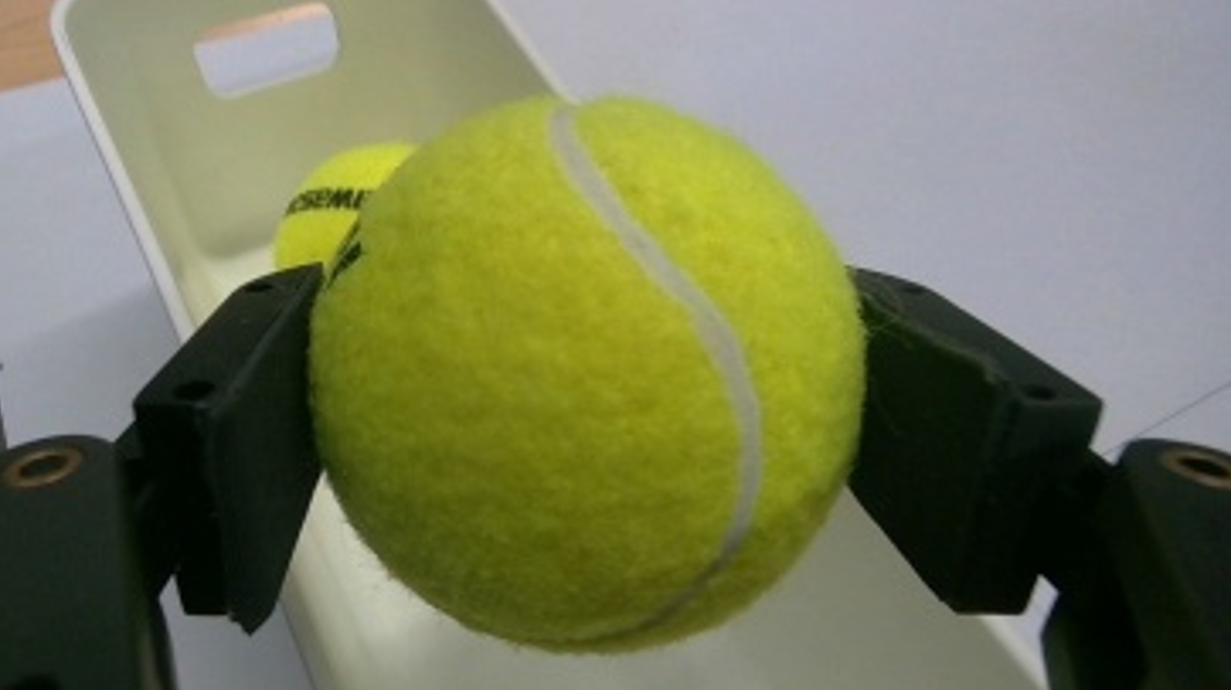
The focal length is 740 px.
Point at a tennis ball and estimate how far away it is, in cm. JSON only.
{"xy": [589, 324], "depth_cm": 7.3}
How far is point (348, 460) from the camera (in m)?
0.088
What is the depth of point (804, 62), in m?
0.322
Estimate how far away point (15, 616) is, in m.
0.056
